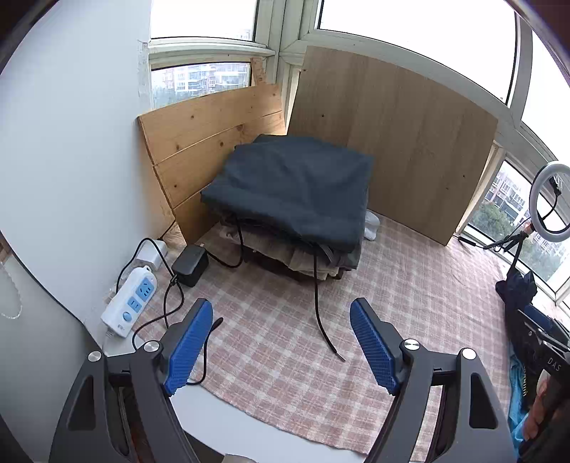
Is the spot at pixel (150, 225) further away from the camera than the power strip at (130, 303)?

Yes.

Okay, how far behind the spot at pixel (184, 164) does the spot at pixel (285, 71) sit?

18.8 centimetres more distance.

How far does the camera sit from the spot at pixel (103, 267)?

The spot at pixel (103, 267) sits about 32.0 centimetres away.

